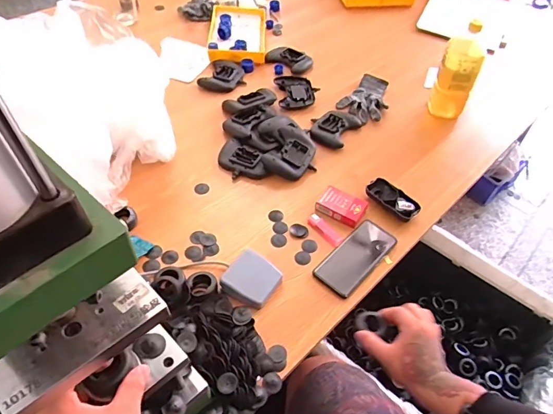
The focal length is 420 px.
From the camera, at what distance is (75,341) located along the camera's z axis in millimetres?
353

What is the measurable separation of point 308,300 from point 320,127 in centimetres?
43.1

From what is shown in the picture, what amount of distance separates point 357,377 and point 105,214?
24.53 inches

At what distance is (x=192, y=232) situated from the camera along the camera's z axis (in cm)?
77.3

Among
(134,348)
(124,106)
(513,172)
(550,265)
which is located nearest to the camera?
(134,348)

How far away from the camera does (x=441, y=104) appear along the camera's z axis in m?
1.007

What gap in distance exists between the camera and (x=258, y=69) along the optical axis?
1133mm

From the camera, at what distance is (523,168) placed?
174.6cm

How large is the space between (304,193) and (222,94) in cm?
37.9

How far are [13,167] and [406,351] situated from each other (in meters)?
0.514

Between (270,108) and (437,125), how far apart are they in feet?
1.386

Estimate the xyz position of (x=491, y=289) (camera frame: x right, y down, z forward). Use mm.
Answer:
(611, 233, 1121)

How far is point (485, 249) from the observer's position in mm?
1652

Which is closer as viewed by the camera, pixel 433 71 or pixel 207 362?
pixel 207 362

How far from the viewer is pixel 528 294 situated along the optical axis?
3.440ft

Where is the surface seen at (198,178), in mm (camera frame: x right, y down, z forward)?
(-155, -56, 861)

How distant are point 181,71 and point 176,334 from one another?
80.8cm

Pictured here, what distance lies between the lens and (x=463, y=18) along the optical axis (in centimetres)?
125.3

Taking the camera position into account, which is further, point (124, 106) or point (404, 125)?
point (404, 125)

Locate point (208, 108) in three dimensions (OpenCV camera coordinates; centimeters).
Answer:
(-15.7, -22.9, 101.2)

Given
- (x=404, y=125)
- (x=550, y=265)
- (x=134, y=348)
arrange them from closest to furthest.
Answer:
1. (x=134, y=348)
2. (x=404, y=125)
3. (x=550, y=265)

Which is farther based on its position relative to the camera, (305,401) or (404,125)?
(404,125)

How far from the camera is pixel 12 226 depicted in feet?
0.786
